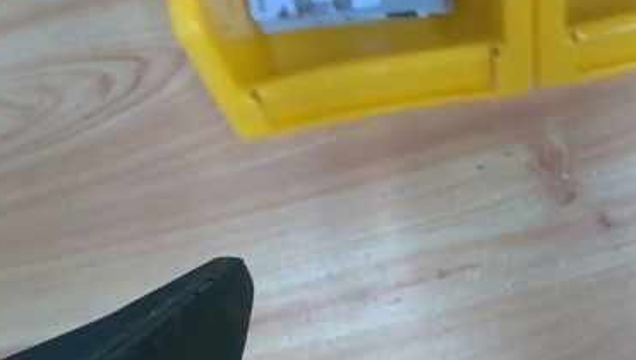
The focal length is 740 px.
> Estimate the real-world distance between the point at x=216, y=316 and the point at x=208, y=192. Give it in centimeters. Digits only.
20.6
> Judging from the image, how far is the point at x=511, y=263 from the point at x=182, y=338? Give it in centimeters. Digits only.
22.7
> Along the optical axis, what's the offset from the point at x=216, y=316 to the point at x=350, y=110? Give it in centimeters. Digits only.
15.2
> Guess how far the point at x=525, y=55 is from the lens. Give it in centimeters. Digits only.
26.9
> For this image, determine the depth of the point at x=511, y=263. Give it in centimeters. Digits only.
32.2
